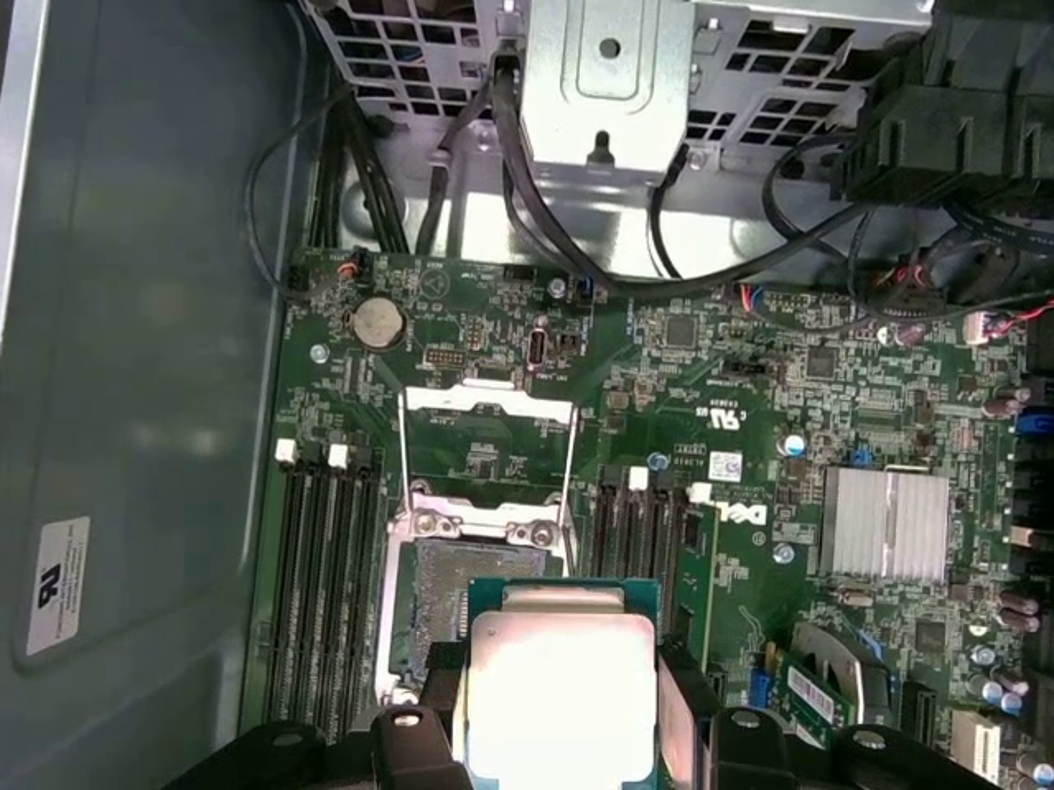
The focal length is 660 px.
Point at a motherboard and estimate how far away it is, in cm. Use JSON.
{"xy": [485, 420], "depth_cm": 26.5}
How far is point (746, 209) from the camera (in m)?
0.284
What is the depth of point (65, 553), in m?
0.153
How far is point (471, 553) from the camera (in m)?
0.259
